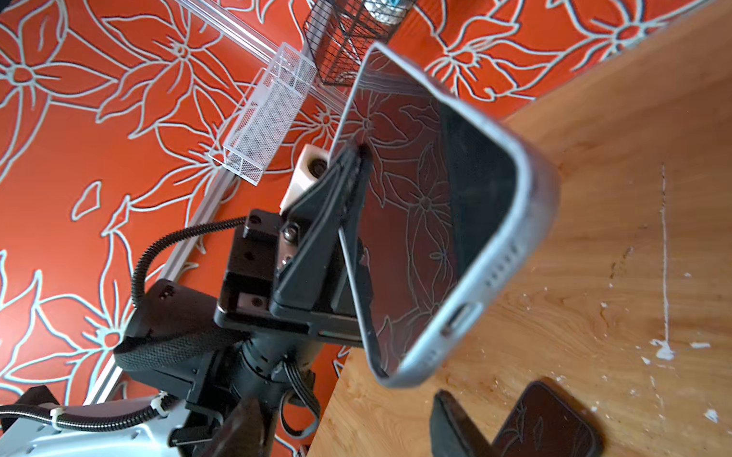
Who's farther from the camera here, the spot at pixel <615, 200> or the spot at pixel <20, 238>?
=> spot at pixel <20, 238>
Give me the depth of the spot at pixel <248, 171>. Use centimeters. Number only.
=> 65.1
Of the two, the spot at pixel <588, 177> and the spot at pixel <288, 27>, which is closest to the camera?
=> spot at pixel <588, 177>
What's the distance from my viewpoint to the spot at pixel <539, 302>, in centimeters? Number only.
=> 37.2
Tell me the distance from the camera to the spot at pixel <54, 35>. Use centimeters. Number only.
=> 62.7
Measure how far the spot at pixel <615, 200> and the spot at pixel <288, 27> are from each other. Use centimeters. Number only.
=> 68.5
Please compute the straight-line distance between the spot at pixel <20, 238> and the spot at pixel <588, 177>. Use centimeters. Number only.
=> 93.8
